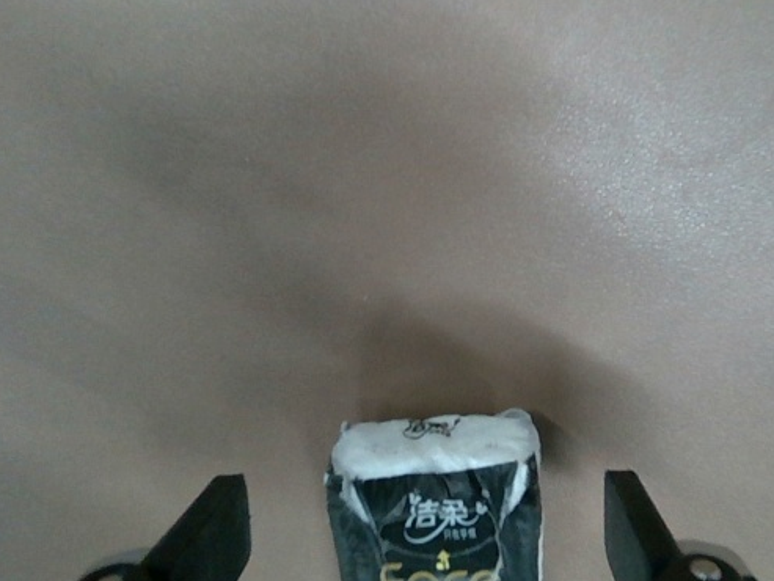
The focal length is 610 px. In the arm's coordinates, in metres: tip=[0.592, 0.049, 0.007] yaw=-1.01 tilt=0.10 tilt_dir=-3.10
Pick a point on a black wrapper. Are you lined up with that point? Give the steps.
Black wrapper: pixel (435, 531)
Going straight down, the gripper lands at: (426, 484)
Error right in the image ≈ 0.005 m
Error up in the image ≈ 0.004 m
Image right, in the arm's axes = (cos(yaw), sin(yaw)) = (cos(-1.01), sin(-1.01)) = (0.532, -0.847)
Image up, in the arm's axes = (-sin(yaw), cos(yaw)) = (0.847, 0.532)
Move = error right × image right + error up × image up = 0.005 × (0.532, -0.847) + 0.004 × (0.847, 0.532) = (0.006, -0.002) m
Goal = tip + move = (0.592, 0.049) + (0.006, -0.002) = (0.598, 0.047) m
Length of the move = √(0.006² + (-0.002)²) = 0.006 m
Lined up (within 0.02 m)? 0.006 < 0.02, so yes
